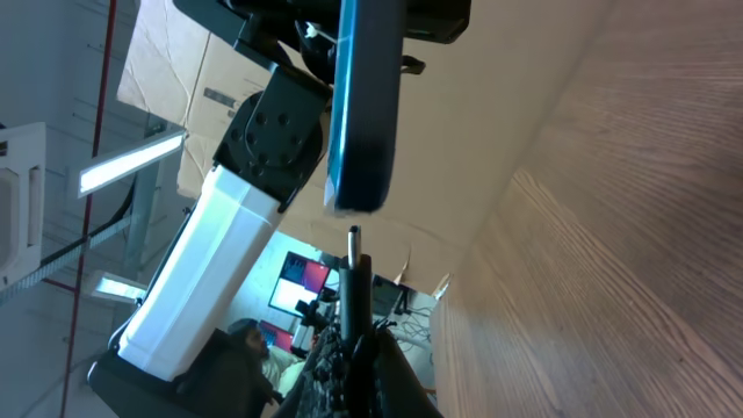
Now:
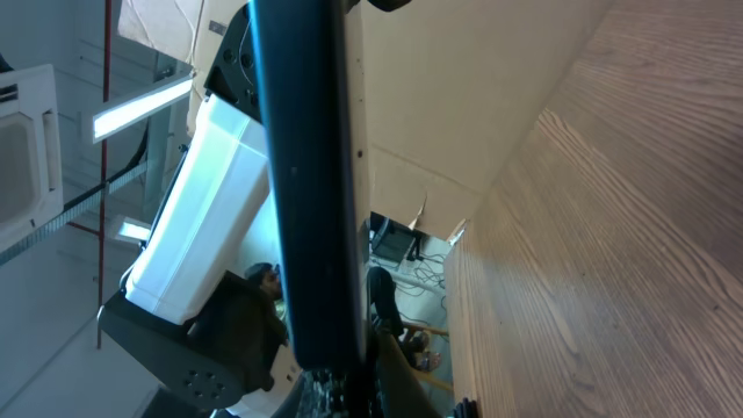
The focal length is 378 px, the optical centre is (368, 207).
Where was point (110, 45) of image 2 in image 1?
[104, 104]
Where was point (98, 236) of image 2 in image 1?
[73, 292]
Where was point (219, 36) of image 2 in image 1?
[216, 104]
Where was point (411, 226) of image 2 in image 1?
[396, 282]
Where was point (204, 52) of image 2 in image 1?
[199, 117]
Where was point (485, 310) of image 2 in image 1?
[471, 367]
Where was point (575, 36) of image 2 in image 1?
[541, 104]
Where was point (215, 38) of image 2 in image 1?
[210, 105]
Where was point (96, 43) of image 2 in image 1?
[91, 102]
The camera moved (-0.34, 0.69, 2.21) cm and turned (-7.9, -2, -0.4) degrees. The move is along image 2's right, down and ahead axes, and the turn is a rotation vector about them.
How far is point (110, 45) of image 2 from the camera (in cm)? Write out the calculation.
In image 1: (104, 104)
Lens distortion: small
Corrected for the turn = (104, 104) rotated by (7.9, 2, 0.4) degrees = (112, 47)
Shift in x = 112 - 110 = 2 px, too small to triangulate
Estimated depth ≈ 340.7 cm
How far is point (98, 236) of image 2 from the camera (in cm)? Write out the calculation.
In image 1: (73, 292)
Lens distortion: small
Corrected for the turn = (73, 292) rotated by (7.9, 2, 0.4) degrees = (99, 235)
Shift in x = 99 - 98 = 1 px, too small to triangulate
Estimated depth ≈ 422.9 cm
